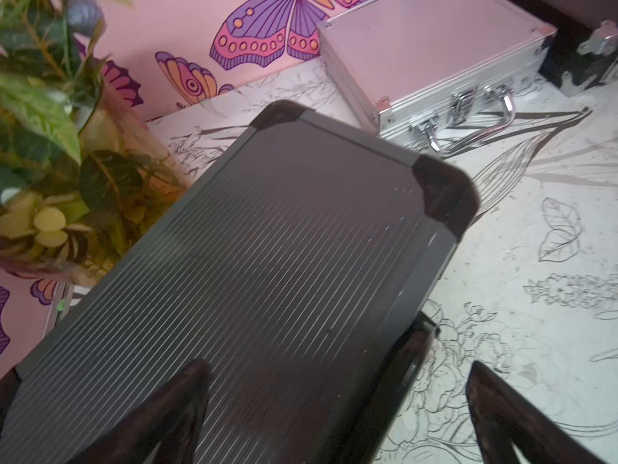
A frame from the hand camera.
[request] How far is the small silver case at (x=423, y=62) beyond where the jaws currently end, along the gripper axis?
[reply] About 28.3 cm.
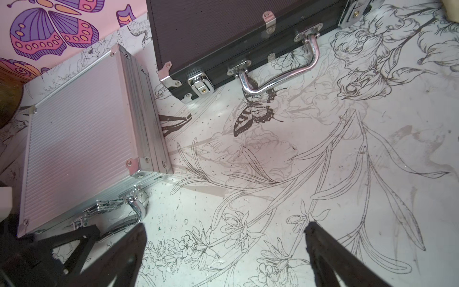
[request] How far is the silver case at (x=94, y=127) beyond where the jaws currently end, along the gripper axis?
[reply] About 16.1 cm.
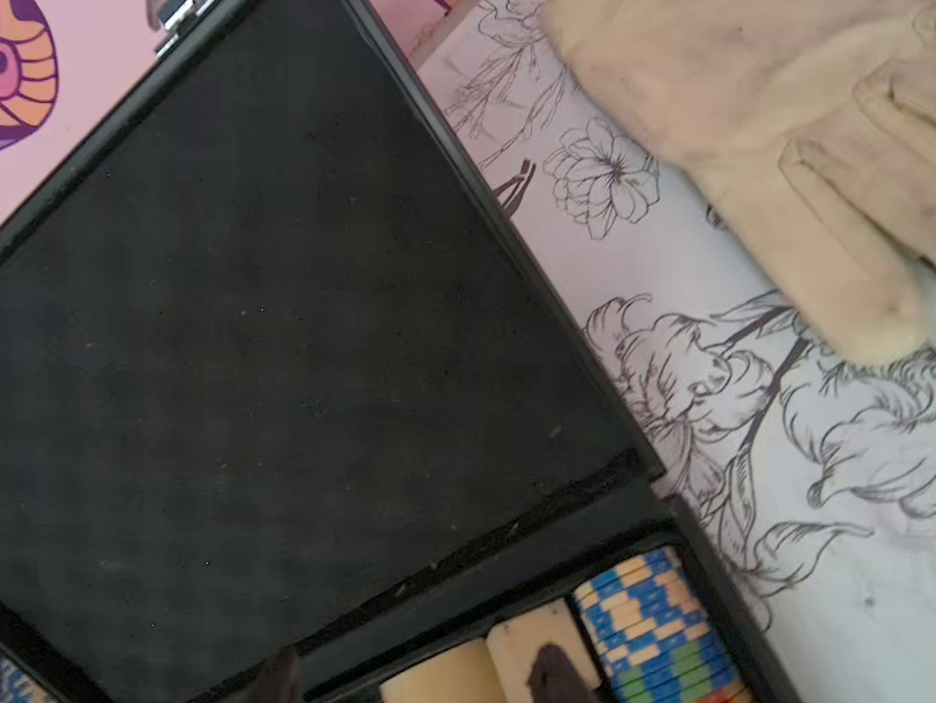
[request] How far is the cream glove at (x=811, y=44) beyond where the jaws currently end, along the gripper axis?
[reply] About 20.6 cm.
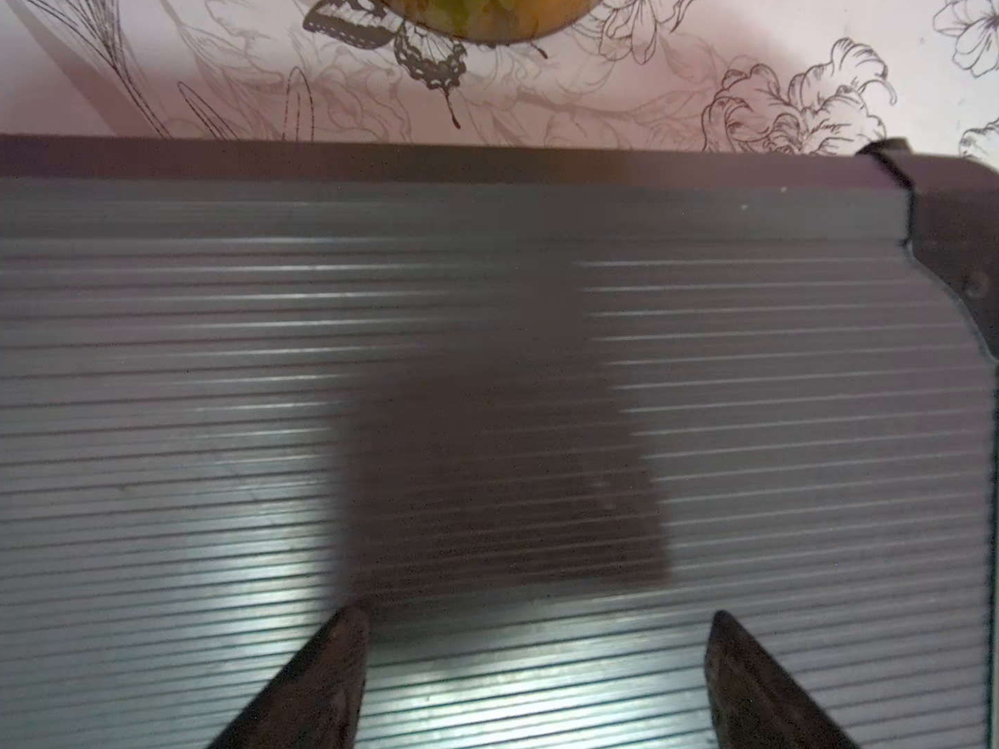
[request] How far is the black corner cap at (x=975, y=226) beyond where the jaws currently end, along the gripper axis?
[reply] About 5.1 cm.
